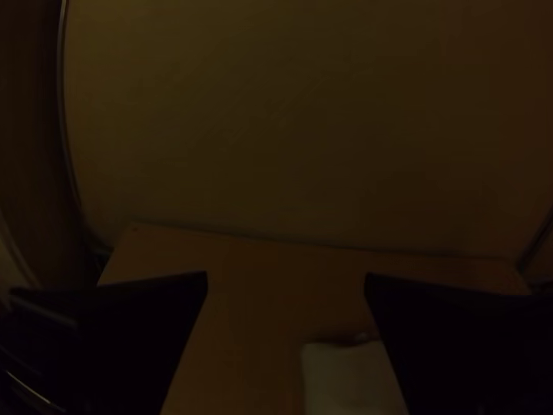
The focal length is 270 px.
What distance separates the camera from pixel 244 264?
538mm

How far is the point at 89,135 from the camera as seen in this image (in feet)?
1.471

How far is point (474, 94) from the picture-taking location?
1.334ft

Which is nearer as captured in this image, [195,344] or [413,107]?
[195,344]

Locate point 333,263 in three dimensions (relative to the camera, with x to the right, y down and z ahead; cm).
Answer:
(12.8, 12.6, 58.1)

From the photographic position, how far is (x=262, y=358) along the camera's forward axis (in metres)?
0.372

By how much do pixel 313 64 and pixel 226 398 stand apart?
546 mm

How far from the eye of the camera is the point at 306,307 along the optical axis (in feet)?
1.543

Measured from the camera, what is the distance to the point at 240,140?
47.9cm

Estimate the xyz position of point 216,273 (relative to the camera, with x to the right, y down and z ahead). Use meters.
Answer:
(-0.119, 0.129, 0.505)

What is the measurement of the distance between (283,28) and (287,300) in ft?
1.593

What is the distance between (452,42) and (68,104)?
787mm

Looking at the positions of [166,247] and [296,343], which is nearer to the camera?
[296,343]

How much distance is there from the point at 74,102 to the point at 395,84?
64.1 centimetres

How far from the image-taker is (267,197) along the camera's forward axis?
0.547 meters

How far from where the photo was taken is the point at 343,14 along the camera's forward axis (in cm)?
35.0

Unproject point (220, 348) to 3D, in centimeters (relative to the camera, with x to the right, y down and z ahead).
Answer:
(-9.0, 22.3, 37.3)

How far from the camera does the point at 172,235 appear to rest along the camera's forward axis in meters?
0.571

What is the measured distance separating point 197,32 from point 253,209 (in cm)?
36.9

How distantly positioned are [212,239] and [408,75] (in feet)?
1.742
